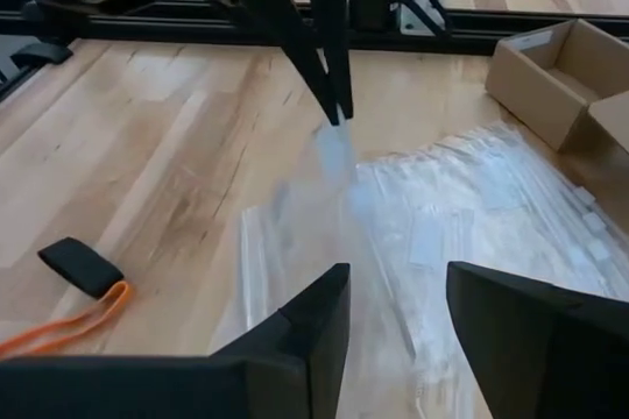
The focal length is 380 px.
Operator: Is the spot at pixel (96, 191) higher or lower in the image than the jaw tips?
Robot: The spot at pixel (96, 191) is higher in the image.
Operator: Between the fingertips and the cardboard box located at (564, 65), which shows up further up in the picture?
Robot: The cardboard box located at (564, 65) is further up in the picture.
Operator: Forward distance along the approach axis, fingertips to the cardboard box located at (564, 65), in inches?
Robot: Approx. 12.9 inches.
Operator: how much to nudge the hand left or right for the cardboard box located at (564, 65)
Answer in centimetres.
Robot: Maybe 20.0 centimetres to the right.
